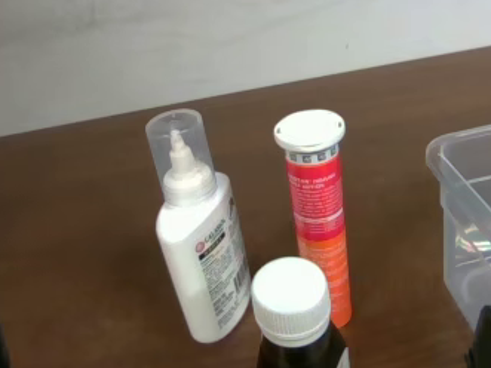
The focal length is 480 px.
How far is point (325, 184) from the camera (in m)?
0.233
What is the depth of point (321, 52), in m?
0.607
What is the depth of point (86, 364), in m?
0.304
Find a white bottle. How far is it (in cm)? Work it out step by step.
Position in the image: (198, 221)
Edge pixels: (157, 235), (236, 214)
Size in pixels = √((236 - 157)² + (235 - 214)²) = 82 px
Real size ≈ 4.7 cm
Depth = focal length · real size / size in pixels = 480 · 4.7 / 82 = 27.5 cm
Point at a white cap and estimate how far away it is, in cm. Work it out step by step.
Position in the image: (290, 282)
Edge pixels: (291, 257), (291, 346)
Size in pixels = 346 - 257 = 89 px
Real size ≈ 3.4 cm
Depth = focal length · real size / size in pixels = 480 · 3.4 / 89 = 18.3 cm
